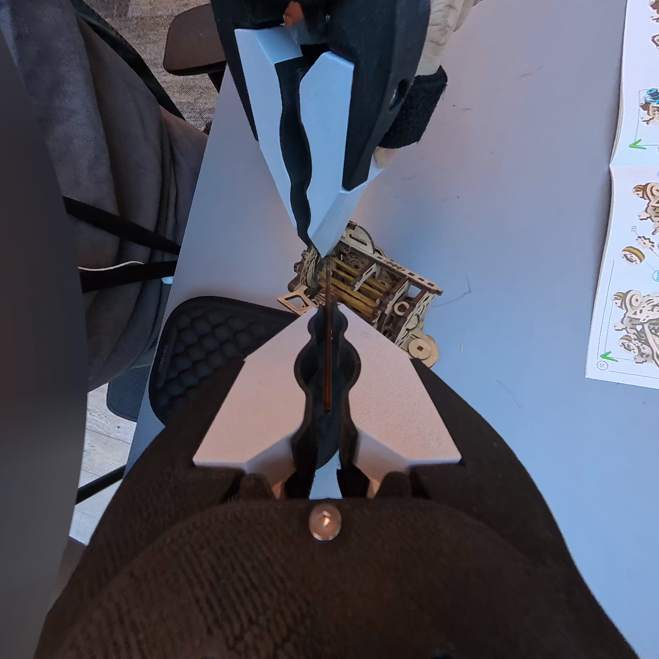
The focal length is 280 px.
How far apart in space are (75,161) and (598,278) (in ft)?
1.247

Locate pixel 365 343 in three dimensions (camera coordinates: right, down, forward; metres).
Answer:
(0.013, 0.005, 0.102)

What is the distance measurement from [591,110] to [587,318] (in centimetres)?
15.5

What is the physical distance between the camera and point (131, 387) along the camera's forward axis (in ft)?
1.364

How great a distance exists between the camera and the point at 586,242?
0.649ft

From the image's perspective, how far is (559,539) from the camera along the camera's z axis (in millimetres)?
51

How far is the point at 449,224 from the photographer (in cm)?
22.0

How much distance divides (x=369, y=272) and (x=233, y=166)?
0.665 ft

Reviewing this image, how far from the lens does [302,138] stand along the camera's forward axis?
13.1cm

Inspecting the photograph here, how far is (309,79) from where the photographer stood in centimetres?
9.7

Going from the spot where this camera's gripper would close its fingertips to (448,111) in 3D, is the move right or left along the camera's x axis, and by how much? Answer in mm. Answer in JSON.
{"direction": "right", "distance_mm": 99}

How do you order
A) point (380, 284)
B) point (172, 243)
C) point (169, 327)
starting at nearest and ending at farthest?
point (380, 284) < point (169, 327) < point (172, 243)

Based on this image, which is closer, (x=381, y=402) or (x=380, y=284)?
(x=381, y=402)

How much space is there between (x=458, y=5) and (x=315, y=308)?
0.374ft

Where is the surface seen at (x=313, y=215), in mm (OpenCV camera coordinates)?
(-8, -59, 142)

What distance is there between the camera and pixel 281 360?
0.094m

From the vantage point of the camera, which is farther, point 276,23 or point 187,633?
point 276,23

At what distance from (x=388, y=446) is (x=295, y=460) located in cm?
2.5

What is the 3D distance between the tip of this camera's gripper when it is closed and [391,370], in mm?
72

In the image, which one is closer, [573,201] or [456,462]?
[456,462]

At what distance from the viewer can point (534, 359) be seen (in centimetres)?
19.9

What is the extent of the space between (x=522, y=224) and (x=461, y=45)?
162 mm

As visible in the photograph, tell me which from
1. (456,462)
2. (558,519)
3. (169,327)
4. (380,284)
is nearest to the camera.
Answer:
(456,462)

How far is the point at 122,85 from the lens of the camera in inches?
9.23

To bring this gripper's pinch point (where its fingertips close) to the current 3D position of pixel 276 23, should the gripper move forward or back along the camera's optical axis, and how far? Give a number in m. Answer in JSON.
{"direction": "back", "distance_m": 0.051}

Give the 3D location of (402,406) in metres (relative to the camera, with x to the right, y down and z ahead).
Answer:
(0.020, 0.022, 0.078)

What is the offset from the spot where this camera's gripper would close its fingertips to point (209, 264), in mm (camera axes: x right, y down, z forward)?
(-115, -50, 114)
